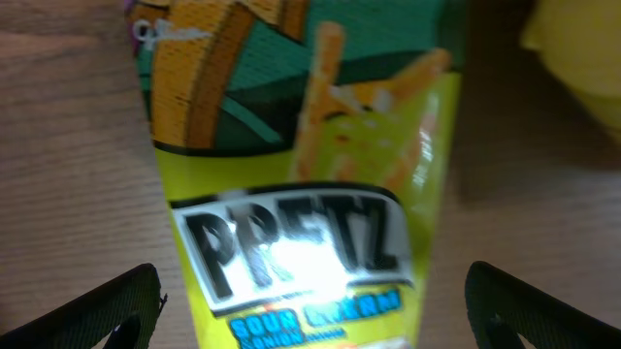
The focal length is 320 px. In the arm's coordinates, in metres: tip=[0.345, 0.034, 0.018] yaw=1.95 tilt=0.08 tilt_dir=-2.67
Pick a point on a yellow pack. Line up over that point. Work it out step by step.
Yellow pack: at (301, 87)
Going straight down, the gripper lands at: (307, 288)
Offset right in the picture ~ -0.001 m
Offset up in the picture ~ 0.059 m
Picture right, in the arm's axes = (cos(yaw), sin(yaw)) = (cos(1.95), sin(1.95)) = (-0.370, 0.929)
Picture up, in the arm's axes = (-sin(yaw), cos(yaw)) = (-0.929, -0.370)
Move = offset right * picture right + offset up * picture up = -0.001 * (-0.370, 0.929) + 0.059 * (-0.929, -0.370) = (-0.054, -0.023) m
Goal = tip + move = (0.345, 0.034) + (-0.054, -0.023) = (0.291, 0.011) m
Distance to move = sqrt((-0.054)**2 + (-0.023)**2) = 0.059 m
Lined up before the move (within 0.02 m)? 0.059 >= 0.02, so no
